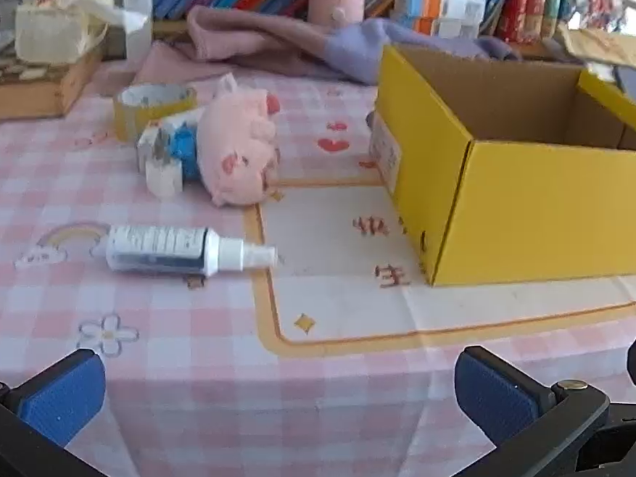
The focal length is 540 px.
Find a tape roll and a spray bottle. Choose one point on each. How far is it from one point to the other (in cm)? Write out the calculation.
Tape roll: pixel (154, 106), depth ≈ 52.5 cm
Spray bottle: pixel (186, 249), depth ≈ 36.3 cm
Difference in the image plane ≈ 14.9 cm
Depth difference = 52.5 − 36.3 = 16.2 cm
Distance = √(difference in the image plane² + depth difference²) = √(14.9² + 16.2²) = 22.0 cm
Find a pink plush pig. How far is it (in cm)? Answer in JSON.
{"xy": [241, 146], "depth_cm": 44.1}
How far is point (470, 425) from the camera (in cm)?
35.4
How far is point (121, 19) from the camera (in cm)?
57.6
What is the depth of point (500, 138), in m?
0.559
